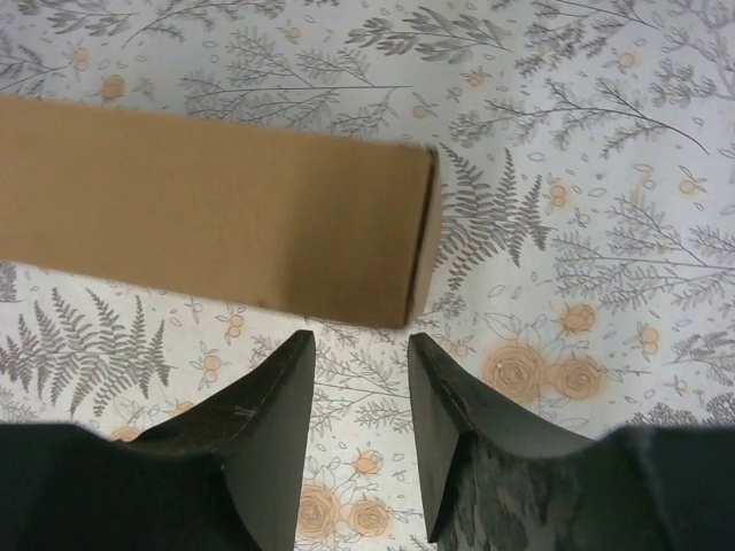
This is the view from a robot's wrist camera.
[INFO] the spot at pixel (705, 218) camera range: 31 centimetres.
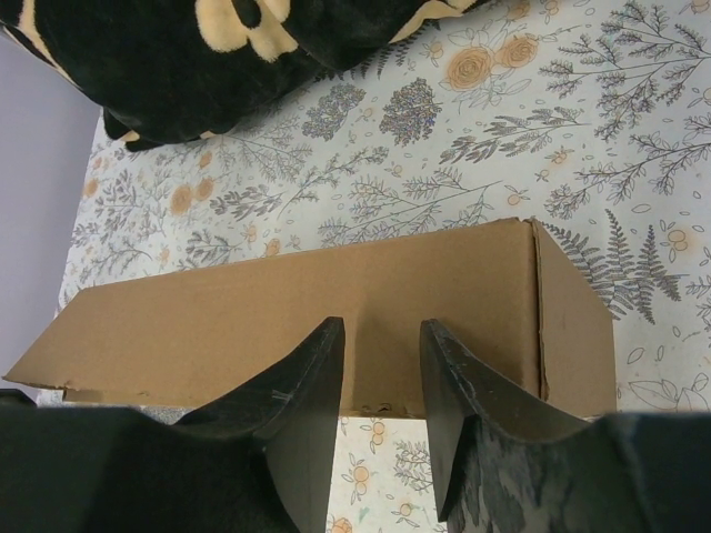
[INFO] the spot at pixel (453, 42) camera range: 40 centimetres.
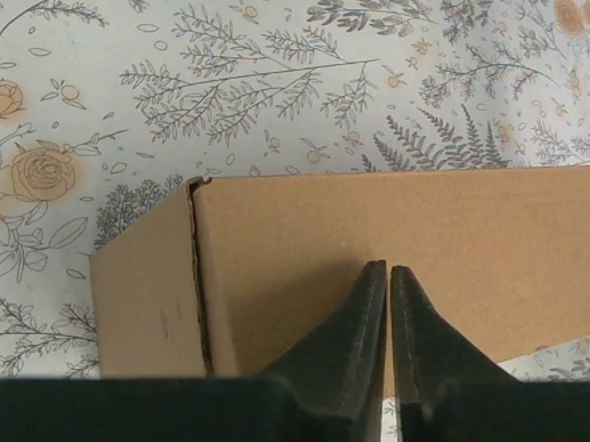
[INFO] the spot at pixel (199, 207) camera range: 14 centimetres.
